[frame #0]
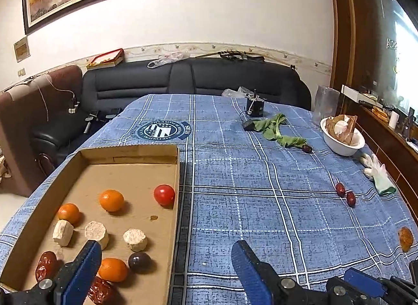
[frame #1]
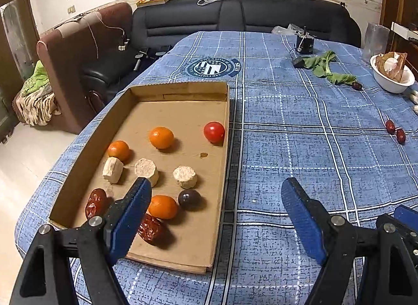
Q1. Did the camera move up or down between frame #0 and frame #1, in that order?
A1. down

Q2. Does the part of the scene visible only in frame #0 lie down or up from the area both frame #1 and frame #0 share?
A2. up

